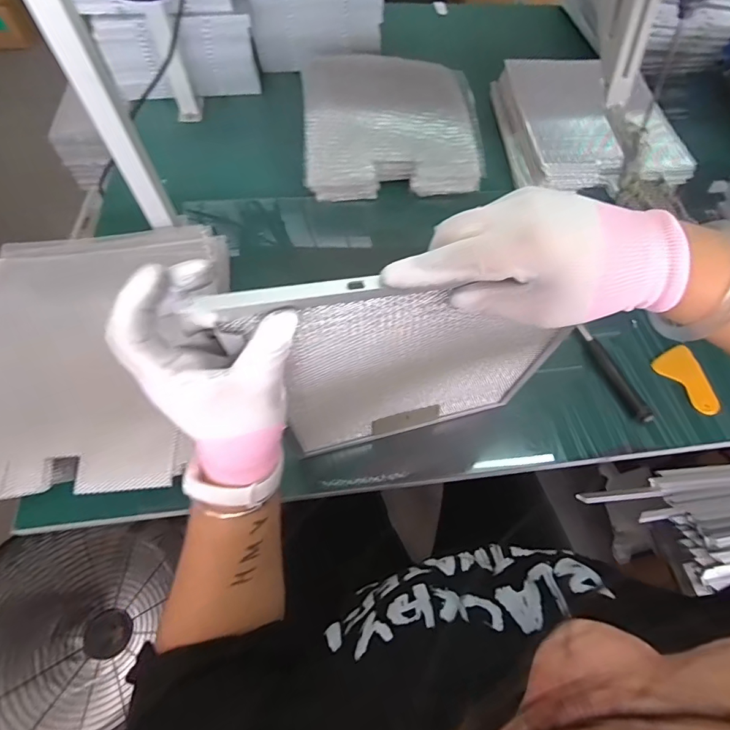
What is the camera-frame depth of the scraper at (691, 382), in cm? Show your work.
Edges: (658, 355), (720, 413)
Real size across the view ≈ 12.2 cm
Apparent size = √((720 − 658)² + (413 − 355)²) = 85 px
Focal length ≈ 450 px
Depth = focal length × real size / apparent size = 450 × 12.2 / 85 = 64.6 cm
